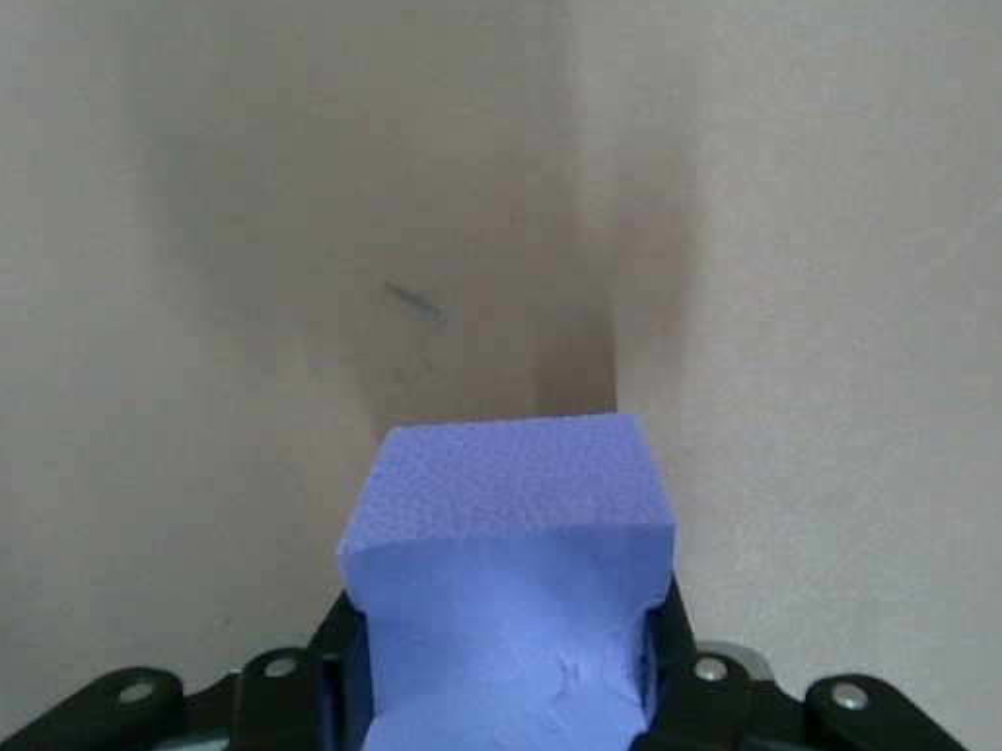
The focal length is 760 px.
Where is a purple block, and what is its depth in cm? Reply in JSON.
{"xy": [506, 549], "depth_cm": 13.1}
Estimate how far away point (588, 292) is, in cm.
20.1
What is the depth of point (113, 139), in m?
0.203
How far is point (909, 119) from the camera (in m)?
0.185
